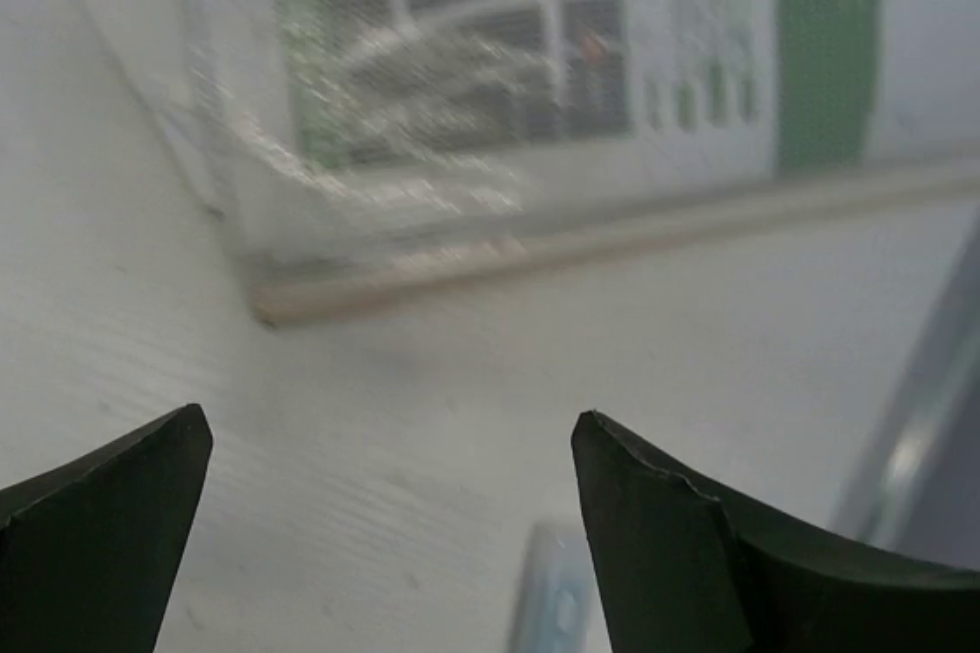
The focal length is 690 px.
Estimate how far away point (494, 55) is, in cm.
20.9
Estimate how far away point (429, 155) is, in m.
0.21
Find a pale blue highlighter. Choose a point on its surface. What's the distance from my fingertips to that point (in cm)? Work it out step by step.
Where the fingertips would meet: at (389, 423), depth: about 14.9 cm
Pale blue highlighter: at (555, 590), depth: about 25.7 cm
Forward = object depth - fingertip depth = 25.7 - 14.9 = 10.8 cm
Right of the fingertips: about 5.8 cm
Down from the fingertips: about 7.5 cm
Total distance = sqrt(forward^2 + right^2 + down^2) = sqrt(10.8^2 + 5.8^2 + 7.5^2) = 14.4 cm
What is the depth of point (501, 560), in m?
0.25
